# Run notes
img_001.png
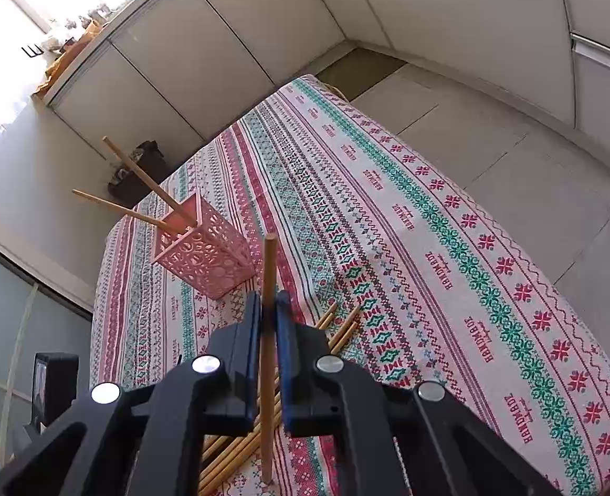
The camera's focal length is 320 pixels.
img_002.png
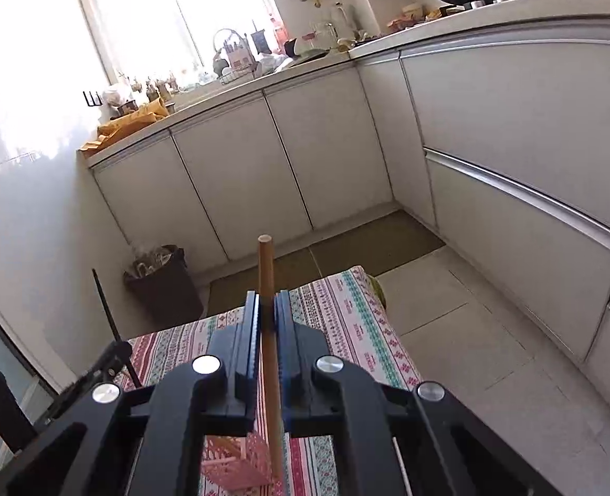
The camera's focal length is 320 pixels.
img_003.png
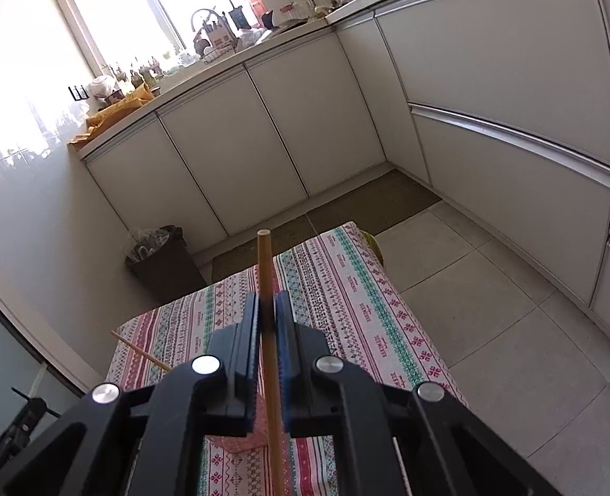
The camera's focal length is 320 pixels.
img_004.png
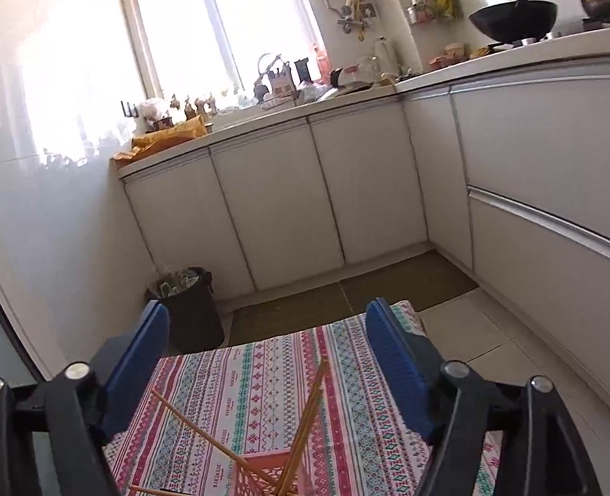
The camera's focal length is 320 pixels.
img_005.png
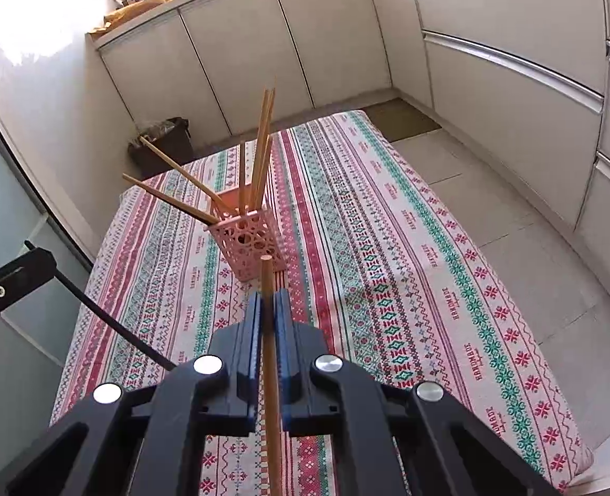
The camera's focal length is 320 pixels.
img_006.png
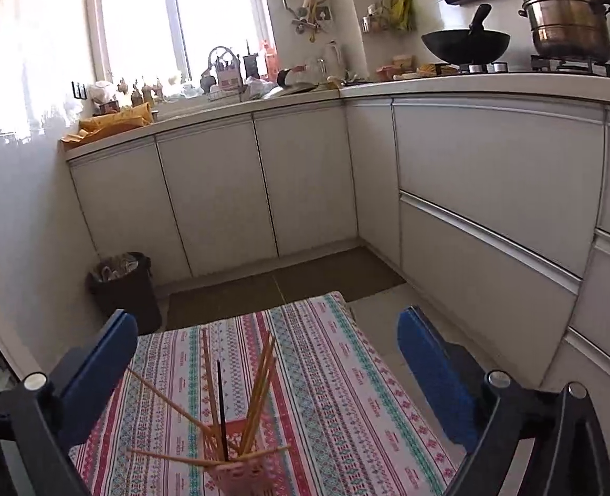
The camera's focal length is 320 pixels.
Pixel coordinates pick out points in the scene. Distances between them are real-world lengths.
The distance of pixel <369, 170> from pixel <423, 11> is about 0.92 meters.
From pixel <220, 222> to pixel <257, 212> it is 0.16 meters.
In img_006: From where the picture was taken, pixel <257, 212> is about 1.37 meters away.
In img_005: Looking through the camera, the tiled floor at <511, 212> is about 0.78 meters away.
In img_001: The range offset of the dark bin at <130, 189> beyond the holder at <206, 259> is 0.77 meters.
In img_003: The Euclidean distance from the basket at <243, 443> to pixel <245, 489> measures 0.07 meters.
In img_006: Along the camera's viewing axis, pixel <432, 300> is 1.09 meters out.
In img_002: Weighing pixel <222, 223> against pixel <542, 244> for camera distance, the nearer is pixel <542, 244>.
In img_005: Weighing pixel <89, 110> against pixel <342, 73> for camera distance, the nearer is pixel <89, 110>.
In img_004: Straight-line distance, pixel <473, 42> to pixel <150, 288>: 1.86 meters.
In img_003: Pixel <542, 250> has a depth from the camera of 0.61 meters.
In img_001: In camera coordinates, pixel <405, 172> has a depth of 0.34 meters.
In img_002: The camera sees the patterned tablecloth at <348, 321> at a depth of 0.57 meters.
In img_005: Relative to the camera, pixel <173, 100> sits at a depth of 1.23 meters.
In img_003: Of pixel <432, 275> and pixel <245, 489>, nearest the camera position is pixel <245, 489>.
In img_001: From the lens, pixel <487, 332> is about 0.21 meters away.
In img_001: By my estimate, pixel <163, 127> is 1.24 meters from the camera.
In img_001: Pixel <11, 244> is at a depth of 0.46 meters.
